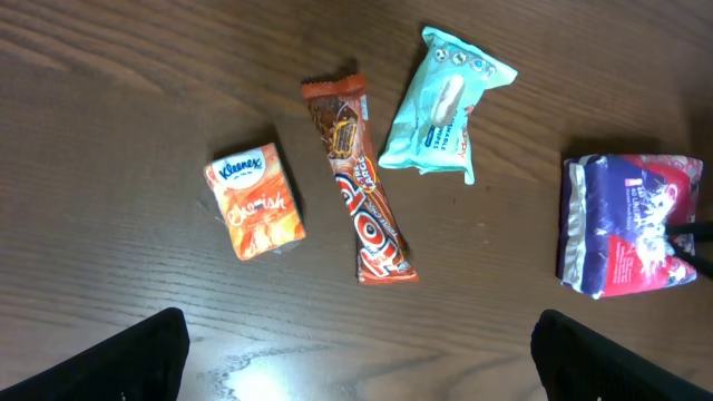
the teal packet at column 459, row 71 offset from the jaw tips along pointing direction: 22.8 centimetres.
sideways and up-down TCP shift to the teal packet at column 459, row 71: Right: 7.8 centimetres / up: 3.9 centimetres.
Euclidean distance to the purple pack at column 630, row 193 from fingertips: 33.5 centimetres.
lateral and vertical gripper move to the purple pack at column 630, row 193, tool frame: Right: 24.3 centimetres / down: 6.3 centimetres.
